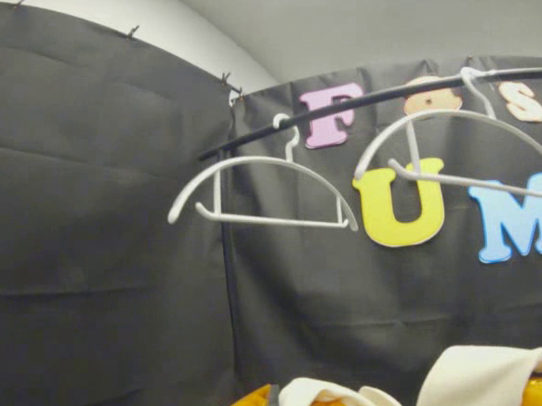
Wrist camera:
Prompt: Where in the image can you see a dark rail?
Response: (x=430, y=85)

Prompt: How far from the camera would you say the spot at pixel (x=328, y=60) is? Measure in centimeters. A rough figure will do. Write numbers in words.
Response: two hundred sixty-seven centimetres

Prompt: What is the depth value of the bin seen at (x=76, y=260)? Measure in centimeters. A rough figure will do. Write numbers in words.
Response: not in the image

Prompt: Depth reading at the spot at pixel (x=146, y=303)? Measure in centimeters. A rough figure will do. Write numbers in words.
Response: seventy-six centimetres

